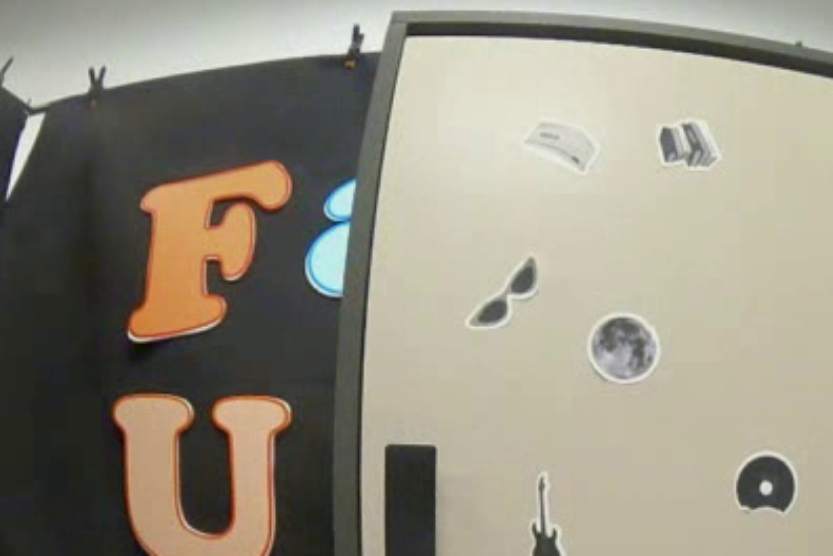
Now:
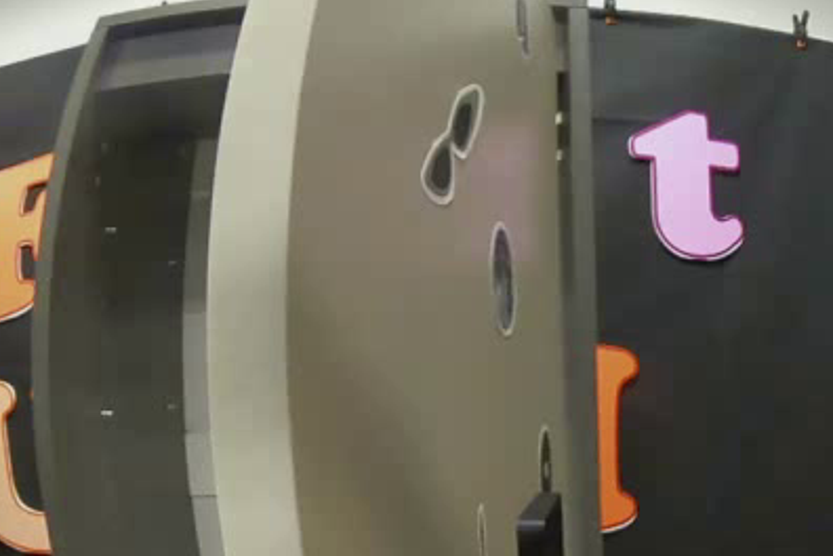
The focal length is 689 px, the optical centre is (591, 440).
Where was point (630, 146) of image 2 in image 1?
hidden
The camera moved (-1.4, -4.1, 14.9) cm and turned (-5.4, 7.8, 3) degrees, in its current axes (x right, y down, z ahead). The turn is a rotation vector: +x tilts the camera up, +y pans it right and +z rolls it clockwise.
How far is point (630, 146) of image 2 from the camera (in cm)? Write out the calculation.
Match in image 1: hidden, so can't triangulate
Depth ~ 88.9 cm
